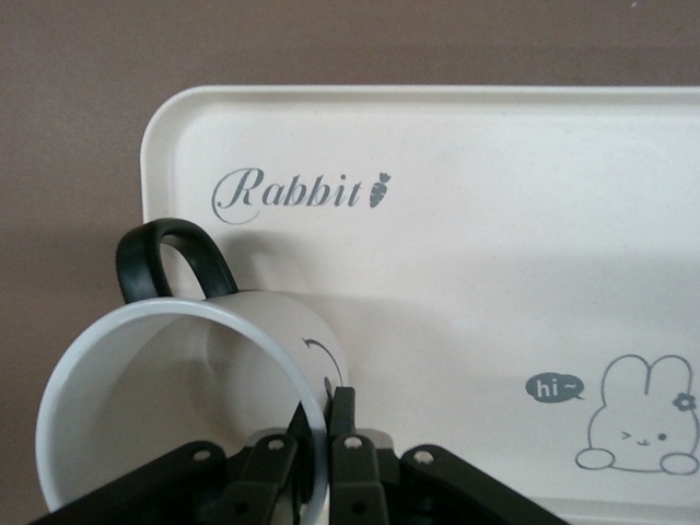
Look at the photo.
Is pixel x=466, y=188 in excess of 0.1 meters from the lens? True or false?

True

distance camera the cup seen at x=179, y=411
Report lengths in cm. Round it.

19 centimeters

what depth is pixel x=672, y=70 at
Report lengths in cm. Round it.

19 centimeters

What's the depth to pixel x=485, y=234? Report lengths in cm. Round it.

20 centimeters

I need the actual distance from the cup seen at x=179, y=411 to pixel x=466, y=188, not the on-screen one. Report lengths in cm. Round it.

16 centimeters

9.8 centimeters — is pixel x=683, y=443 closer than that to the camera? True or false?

False

